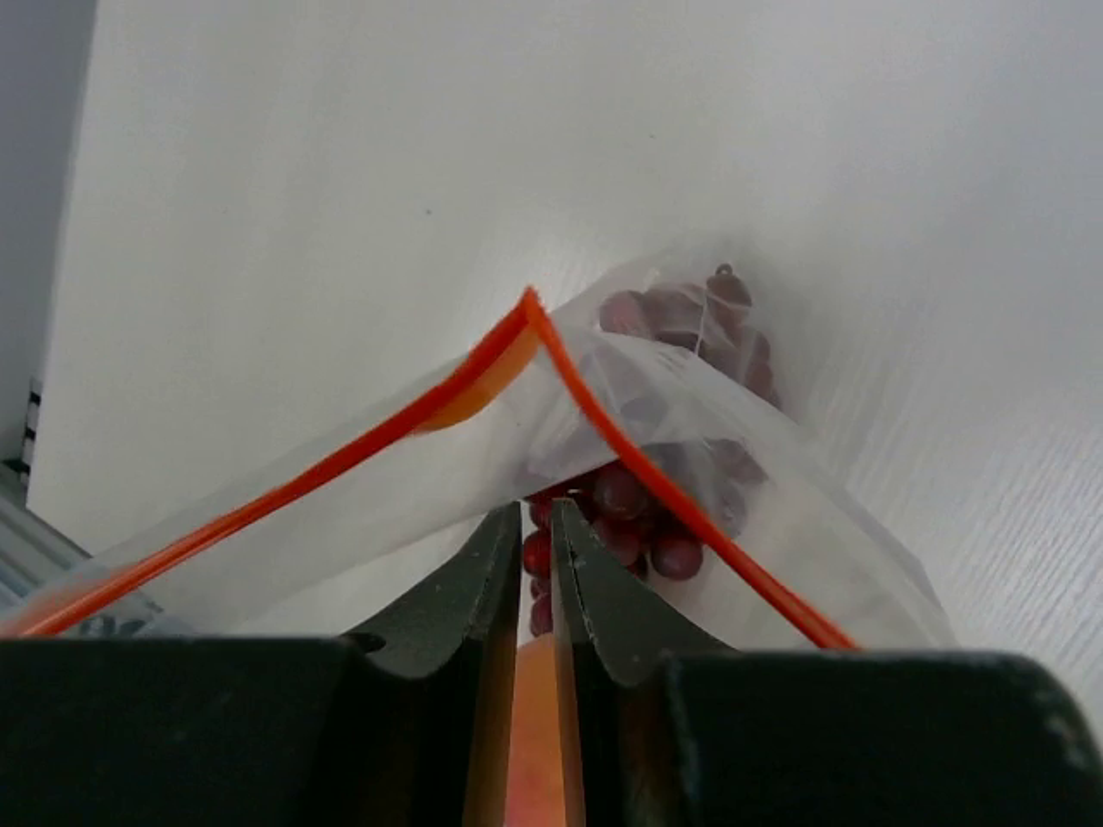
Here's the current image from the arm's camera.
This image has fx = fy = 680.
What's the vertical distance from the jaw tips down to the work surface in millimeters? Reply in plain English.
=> To bring its tips level with the work surface, the hand must descend 151mm.
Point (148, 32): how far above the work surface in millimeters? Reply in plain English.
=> Relative to the work surface, the height of point (148, 32) is 0mm.
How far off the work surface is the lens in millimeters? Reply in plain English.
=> The camera is 282mm above the work surface.
